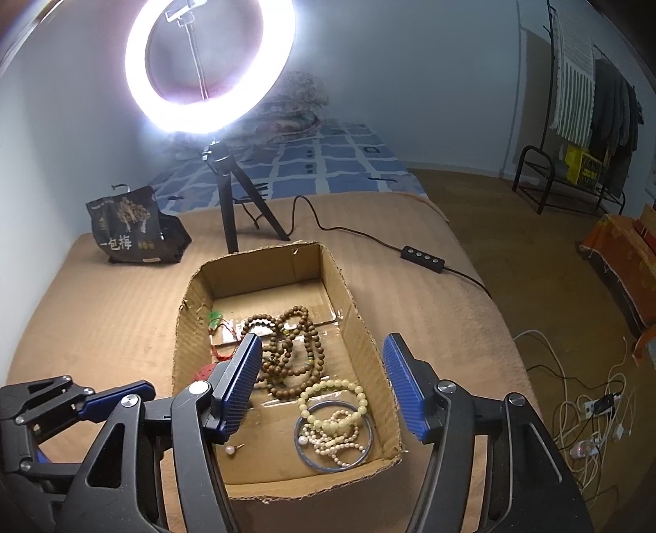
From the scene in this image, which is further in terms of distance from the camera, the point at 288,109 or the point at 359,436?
the point at 288,109

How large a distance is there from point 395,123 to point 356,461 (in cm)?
164.7

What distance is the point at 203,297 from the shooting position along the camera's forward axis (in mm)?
292

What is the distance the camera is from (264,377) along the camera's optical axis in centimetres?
23.4

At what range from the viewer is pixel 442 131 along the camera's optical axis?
1339 mm

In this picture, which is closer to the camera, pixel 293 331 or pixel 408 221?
pixel 293 331

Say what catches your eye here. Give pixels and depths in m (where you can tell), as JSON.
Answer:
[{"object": "loose pearl", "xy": [231, 450], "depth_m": 0.180}, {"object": "blue bangle", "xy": [334, 445]}, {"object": "open cardboard box", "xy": [361, 330], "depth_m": 0.222}, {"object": "cream bead bracelet", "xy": [332, 394]}, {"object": "dark snack bag", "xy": [131, 230], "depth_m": 0.366}, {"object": "black tripod", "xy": [230, 205], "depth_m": 0.331}]

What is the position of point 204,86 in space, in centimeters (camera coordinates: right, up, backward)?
(-14.8, 23.2, -22.6)

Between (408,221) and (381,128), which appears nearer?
(408,221)

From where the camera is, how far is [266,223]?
46.5cm

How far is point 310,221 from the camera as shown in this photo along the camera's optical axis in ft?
1.522

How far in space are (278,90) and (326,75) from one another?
0.563m

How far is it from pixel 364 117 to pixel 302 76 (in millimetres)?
637

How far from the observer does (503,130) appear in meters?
1.252

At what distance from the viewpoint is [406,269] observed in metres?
0.354

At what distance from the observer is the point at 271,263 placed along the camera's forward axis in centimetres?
31.4

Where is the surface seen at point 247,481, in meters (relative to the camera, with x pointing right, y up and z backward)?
(-0.067, -0.186, -0.160)

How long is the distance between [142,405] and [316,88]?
1.104 meters
